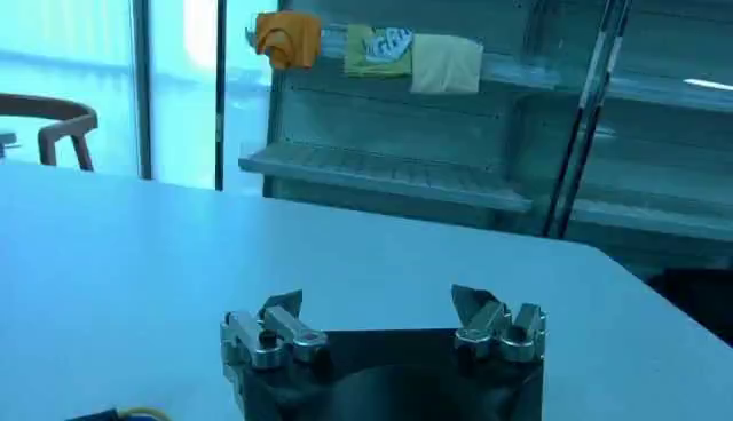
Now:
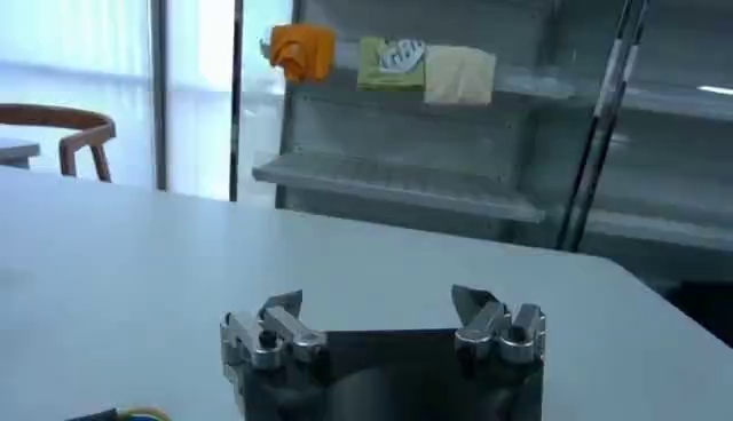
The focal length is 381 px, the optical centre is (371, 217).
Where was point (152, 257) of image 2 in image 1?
[34, 392]
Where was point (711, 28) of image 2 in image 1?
out of view
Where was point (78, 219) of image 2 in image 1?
out of view
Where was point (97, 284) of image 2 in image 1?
out of view
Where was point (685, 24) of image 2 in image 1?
out of view
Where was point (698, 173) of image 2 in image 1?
out of view
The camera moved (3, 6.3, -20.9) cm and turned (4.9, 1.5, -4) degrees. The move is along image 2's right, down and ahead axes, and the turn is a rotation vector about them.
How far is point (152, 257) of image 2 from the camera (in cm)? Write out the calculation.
In image 1: (34, 392)
Lens distortion: small
Without the rotation = (34, 392) rotated by (-4.9, -1.5, 4) degrees = (-13, 412)
Parallax in x = -13 - 152 = -165 px
Pixels from centre = -13 - 371 = -384 px
Depth = (focal length · move right - pixels from centre · move ahead) / parallax = (381 · 3 - (-384) · (-20.9)) / (-165) = (1143 - 8025.6) / (-165) = -6882.6 / (-165) = 41.7 cm
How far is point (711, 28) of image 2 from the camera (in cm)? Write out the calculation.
In image 1: out of view, so can't triangulate
Depth ≈ 129.0 cm
